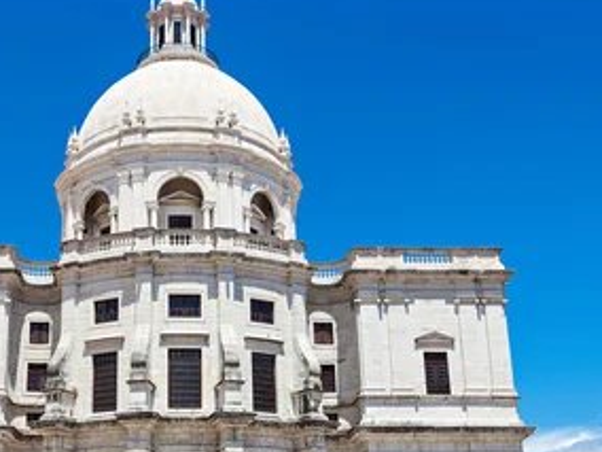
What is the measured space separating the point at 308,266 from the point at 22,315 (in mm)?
13609

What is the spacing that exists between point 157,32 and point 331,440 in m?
26.4

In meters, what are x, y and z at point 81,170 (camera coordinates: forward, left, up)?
(46.31, 10.91, 2.77)

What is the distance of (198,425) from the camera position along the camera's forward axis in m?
38.3

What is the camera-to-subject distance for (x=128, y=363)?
39.6 metres

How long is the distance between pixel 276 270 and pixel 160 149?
8.27 meters

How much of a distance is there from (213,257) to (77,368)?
25.3ft

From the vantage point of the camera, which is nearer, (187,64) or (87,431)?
(87,431)

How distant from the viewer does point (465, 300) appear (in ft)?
147

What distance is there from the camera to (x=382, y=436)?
1610 inches

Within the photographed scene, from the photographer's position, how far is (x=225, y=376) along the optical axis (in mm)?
38846

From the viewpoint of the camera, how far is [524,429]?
4171cm

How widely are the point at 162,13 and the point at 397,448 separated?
28.6m

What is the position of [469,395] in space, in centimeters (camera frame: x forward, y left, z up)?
(4259, -744, -756)

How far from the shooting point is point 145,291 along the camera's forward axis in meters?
40.6

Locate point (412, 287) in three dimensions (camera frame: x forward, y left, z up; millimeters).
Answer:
(44559, -5118, -2884)

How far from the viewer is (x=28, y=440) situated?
1580 inches

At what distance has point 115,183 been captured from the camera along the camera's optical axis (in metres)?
45.2

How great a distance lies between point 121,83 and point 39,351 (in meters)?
15.9

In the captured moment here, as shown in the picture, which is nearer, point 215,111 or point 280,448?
point 280,448
